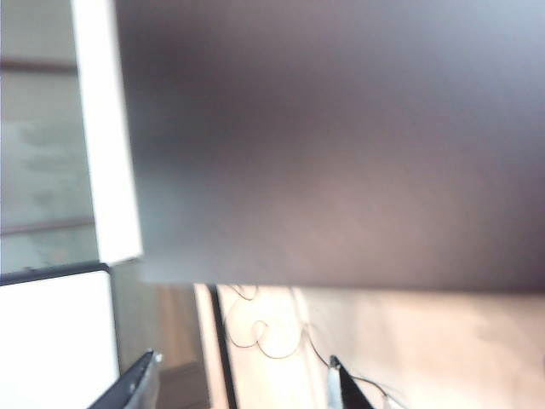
(1) The point at (100,304) vs the point at (12,233): is the first one nearer the camera?
Solution: yes
(2) If I drew a straight line from the point at (81,150) to the point at (43,120), how long would it be? Report lengths in feet. Number only.
Solution: 0.8
(3) Say which is nearer to the lens: the point at (127,385) or the point at (81,150).
Solution: point at (127,385)
